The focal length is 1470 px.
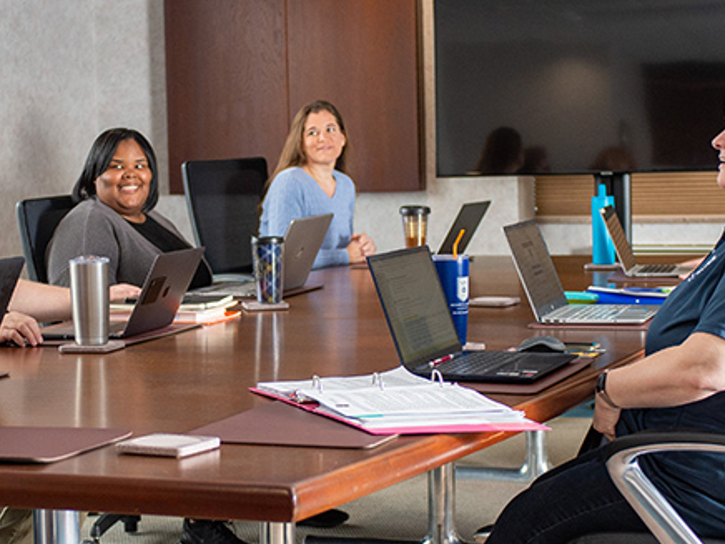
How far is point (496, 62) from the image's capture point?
20.5 feet

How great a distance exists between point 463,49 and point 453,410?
174 inches

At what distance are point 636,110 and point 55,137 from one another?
2510 millimetres

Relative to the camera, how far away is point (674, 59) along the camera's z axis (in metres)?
6.12

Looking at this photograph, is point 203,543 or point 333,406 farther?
point 203,543

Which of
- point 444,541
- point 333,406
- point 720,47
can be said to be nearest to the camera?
point 333,406

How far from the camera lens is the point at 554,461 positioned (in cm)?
532

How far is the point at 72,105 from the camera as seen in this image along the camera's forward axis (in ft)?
22.0

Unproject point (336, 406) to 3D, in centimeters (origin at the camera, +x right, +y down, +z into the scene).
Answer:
(-4, 19, 204)

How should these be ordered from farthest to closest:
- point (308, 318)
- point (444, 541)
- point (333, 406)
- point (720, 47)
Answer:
1. point (720, 47)
2. point (444, 541)
3. point (308, 318)
4. point (333, 406)

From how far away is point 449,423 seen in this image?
1965 mm

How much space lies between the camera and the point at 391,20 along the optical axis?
6.53 metres

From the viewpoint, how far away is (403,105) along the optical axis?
655cm

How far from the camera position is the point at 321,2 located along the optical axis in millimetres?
6583

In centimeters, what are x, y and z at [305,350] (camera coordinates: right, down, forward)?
(-11, 15, 278)

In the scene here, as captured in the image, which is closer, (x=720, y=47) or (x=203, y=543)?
(x=203, y=543)

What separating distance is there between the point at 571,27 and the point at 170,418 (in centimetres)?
448

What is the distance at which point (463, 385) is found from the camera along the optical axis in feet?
7.65

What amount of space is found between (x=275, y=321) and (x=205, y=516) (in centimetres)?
166

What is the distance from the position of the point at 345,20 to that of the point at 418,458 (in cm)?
490

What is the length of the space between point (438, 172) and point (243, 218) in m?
1.06

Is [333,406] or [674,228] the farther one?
[674,228]

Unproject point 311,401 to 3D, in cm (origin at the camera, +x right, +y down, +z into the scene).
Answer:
(-7, 19, 213)
